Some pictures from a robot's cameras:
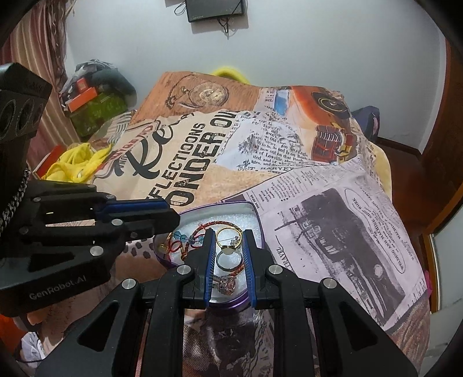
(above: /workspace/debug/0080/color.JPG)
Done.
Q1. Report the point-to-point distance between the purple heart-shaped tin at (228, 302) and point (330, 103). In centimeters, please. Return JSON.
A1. {"result_cm": 65}

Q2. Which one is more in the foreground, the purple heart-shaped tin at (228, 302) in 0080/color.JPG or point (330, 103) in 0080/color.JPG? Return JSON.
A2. {"result": "purple heart-shaped tin at (228, 302) in 0080/color.JPG"}

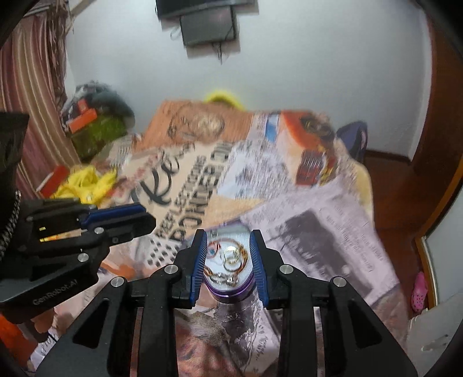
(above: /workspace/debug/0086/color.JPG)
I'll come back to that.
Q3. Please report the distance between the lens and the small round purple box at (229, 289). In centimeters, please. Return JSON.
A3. {"result_cm": 17}

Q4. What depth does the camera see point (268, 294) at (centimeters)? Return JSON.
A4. {"result_cm": 7}

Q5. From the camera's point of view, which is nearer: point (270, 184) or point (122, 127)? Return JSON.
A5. {"result": "point (270, 184)"}

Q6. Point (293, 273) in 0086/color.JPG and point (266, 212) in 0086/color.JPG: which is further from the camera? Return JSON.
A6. {"result": "point (266, 212) in 0086/color.JPG"}

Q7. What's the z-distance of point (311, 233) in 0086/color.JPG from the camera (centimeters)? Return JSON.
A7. {"result_cm": 24}

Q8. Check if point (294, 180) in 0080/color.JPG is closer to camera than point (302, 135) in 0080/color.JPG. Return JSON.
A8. {"result": true}

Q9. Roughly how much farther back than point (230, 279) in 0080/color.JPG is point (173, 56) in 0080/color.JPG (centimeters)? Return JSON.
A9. {"result_cm": 95}

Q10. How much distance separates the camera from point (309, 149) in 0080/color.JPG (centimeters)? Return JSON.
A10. {"result_cm": 29}

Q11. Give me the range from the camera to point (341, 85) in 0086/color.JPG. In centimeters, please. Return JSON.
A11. {"result_cm": 99}

